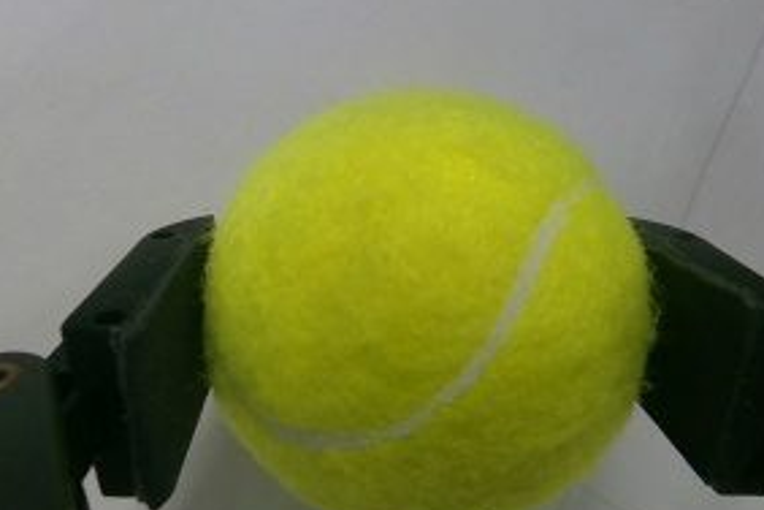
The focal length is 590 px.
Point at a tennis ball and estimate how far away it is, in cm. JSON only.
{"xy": [429, 326], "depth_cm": 7.6}
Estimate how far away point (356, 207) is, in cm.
7.8
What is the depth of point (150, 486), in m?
0.081
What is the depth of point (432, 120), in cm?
8.4
